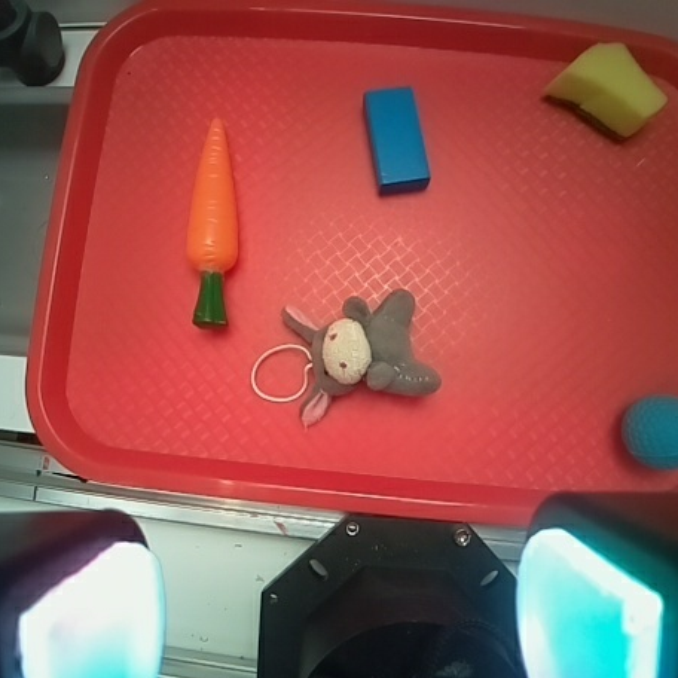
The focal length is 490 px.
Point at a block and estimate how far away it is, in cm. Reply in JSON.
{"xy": [396, 139], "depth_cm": 28.2}
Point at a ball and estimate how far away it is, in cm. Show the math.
Position in the image: (663, 433)
Opposite edges: (663, 396), (663, 469)
Size in the image = 469 - 396 = 73 px
Real size ≈ 3.8 cm
Distance from the camera = focal length × real size / size in the image = 490 × 3.8 / 73 = 25.5 cm
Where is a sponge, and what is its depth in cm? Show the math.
Position in the image: (604, 88)
Opposite edges: (583, 117), (639, 65)
Size in the image = √((639 - 583)² + (117 - 65)²) = 76 px
Real size ≈ 4.2 cm
Distance from the camera = focal length × real size / size in the image = 490 × 4.2 / 76 = 27.1 cm
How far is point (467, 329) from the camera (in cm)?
28.3
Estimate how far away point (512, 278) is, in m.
0.286
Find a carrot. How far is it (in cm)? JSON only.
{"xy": [211, 210], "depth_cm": 27.2}
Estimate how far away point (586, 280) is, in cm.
28.5
